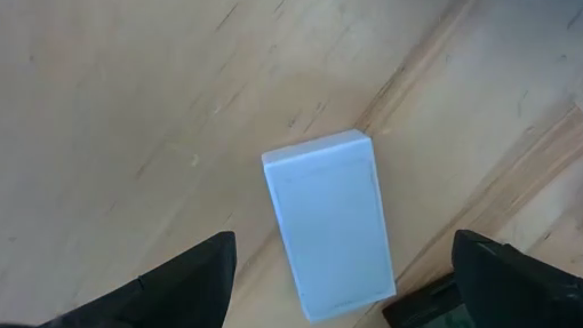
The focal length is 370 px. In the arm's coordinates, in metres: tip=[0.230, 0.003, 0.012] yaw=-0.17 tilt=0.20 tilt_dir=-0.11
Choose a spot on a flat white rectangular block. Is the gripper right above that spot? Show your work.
Flat white rectangular block: pixel (328, 237)
Going straight down, the gripper lands at: (338, 229)
Error right in the image ≈ -0.004 m
Error up in the image ≈ -0.003 m
Image right, in the arm's axes = (cos(yaw), sin(yaw)) = (cos(-0.17), sin(-0.17)) = (0.986, -0.169)
Image up, in the arm's axes = (-sin(yaw), cos(yaw)) = (0.169, 0.986)
Move = error right × image right + error up × image up = -0.004 × (0.986, -0.169) + (-0.003) × (0.169, 0.986) = (-0.004, -0.002) m
Goal = tip + move = (0.230, 0.003) + (-0.004, -0.002) = (0.226, 0.001) m
Distance to move = √((-0.004)² + (-0.002)²) = 0.004 m
Lined up (within 0.02 m)? 0.004 < 0.02, so yes
